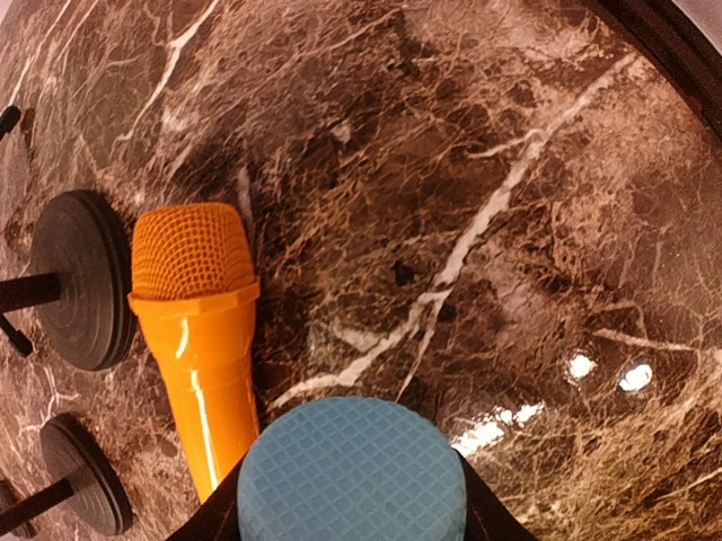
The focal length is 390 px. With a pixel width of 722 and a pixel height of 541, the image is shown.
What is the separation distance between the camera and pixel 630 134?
0.101 m

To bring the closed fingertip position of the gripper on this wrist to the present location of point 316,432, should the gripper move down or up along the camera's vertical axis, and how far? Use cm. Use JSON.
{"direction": "up", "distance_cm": 1.8}

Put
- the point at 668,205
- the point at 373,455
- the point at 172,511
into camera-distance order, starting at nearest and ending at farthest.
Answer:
the point at 373,455 < the point at 668,205 < the point at 172,511

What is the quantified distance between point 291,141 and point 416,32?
63mm

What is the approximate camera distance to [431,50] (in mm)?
119

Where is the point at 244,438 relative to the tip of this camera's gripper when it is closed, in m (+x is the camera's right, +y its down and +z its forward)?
(-0.042, 0.013, 0.044)

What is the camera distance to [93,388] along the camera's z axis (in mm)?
212

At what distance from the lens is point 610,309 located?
11.1 centimetres

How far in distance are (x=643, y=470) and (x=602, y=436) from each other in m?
0.029

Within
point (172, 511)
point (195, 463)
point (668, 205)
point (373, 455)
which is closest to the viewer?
point (373, 455)

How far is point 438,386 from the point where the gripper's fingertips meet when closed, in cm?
5.3

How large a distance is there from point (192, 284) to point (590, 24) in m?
0.163

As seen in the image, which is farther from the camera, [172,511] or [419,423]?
[172,511]

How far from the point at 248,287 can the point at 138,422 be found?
146mm

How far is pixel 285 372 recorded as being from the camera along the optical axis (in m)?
0.156

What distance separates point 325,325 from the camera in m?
0.146

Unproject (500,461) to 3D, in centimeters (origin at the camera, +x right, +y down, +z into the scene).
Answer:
(5.8, 7.4, 13.0)

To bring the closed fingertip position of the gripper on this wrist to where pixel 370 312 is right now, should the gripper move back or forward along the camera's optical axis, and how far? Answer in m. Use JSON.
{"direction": "forward", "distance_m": 0.046}

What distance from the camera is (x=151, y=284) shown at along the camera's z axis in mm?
115

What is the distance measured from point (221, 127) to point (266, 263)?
0.062 m

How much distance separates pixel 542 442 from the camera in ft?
0.405

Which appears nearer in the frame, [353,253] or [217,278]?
[217,278]

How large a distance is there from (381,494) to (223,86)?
0.160 metres

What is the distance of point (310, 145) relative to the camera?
139 mm

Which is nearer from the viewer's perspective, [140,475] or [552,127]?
[552,127]

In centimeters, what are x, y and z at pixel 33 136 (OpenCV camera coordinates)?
(-23.8, -10.1, 21.0)

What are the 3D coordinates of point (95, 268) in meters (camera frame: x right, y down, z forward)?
(-0.131, -0.001, 0.169)
